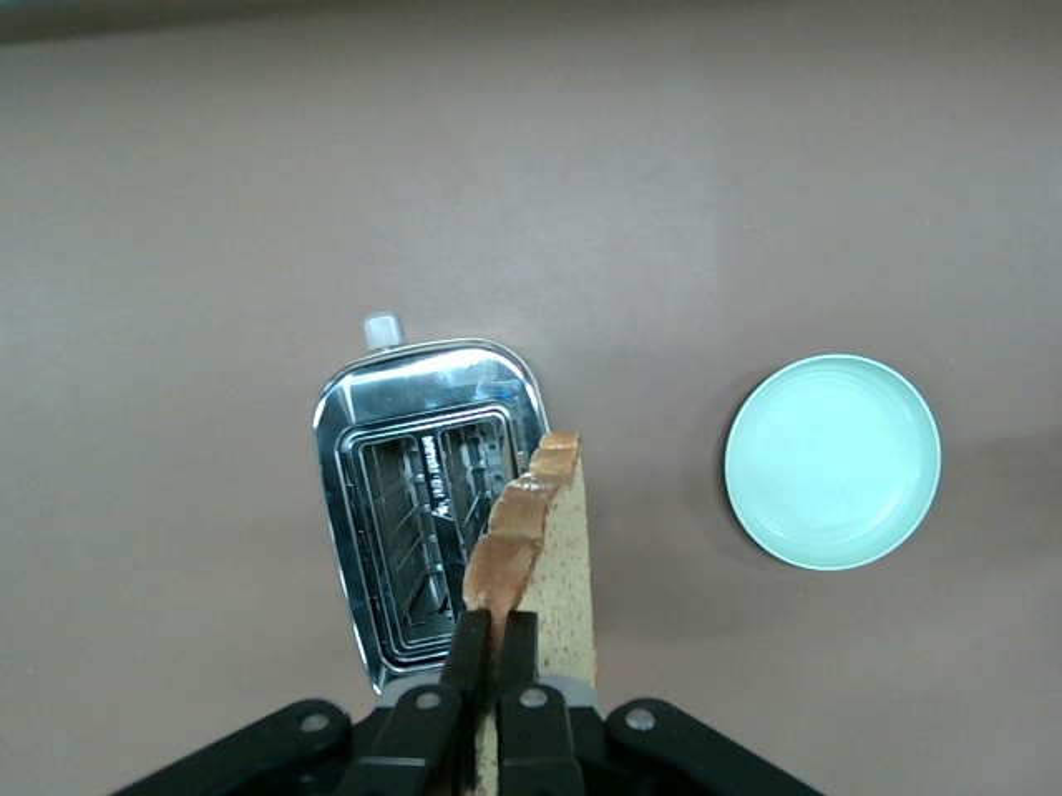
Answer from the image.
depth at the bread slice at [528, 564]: 6.3 inches
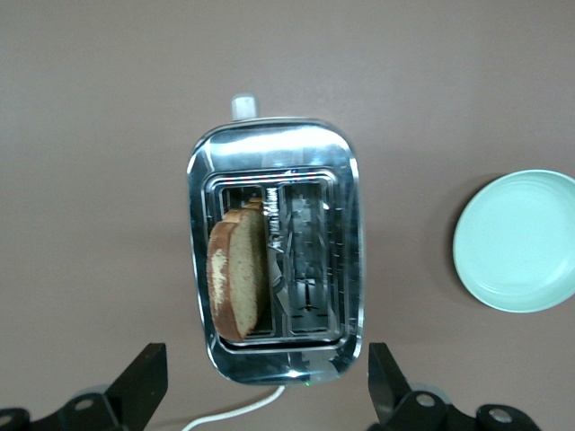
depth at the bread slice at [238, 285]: 11.1 inches
